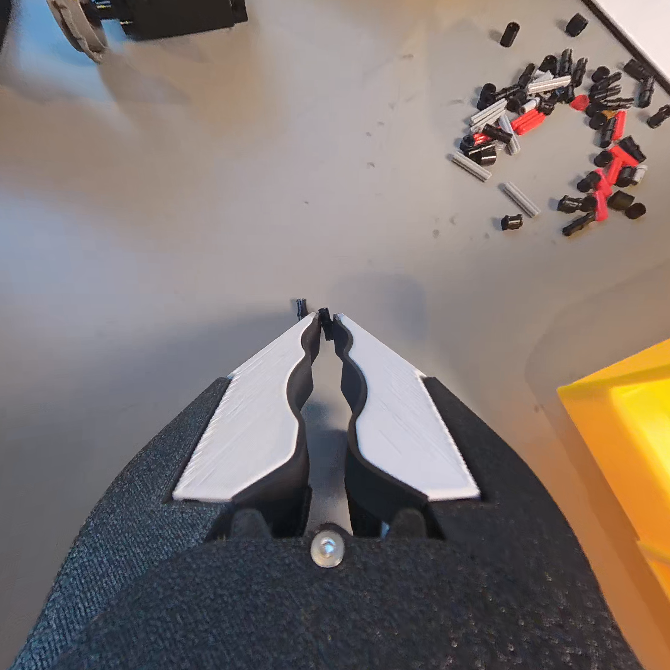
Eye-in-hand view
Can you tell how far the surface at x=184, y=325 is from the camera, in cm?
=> 16.3cm
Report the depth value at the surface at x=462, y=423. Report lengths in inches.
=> 3.1in
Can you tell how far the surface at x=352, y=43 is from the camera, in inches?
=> 7.8in
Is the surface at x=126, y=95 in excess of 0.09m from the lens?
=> yes
